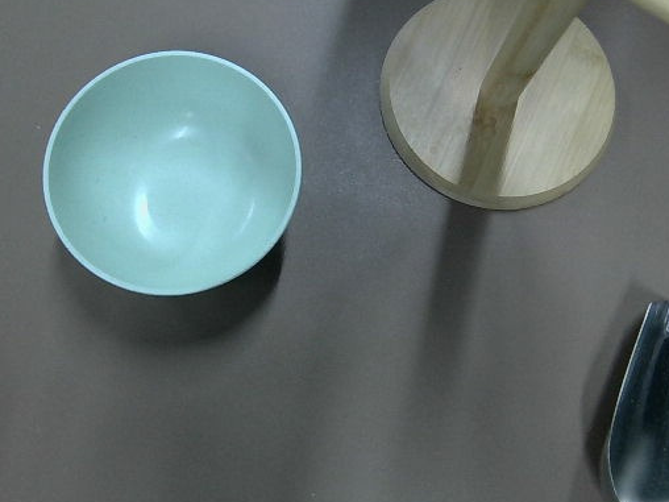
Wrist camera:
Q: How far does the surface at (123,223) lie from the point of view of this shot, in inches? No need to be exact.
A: Somewhere near 14 in.
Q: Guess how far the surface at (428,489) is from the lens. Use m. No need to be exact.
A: Maybe 0.34 m.
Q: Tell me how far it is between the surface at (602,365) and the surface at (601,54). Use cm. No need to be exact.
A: The distance is about 20 cm.
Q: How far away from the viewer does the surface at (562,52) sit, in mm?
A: Somewhere near 392 mm.
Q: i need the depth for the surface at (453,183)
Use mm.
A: Somewhere near 372 mm.
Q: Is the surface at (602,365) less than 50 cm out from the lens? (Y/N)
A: Y.
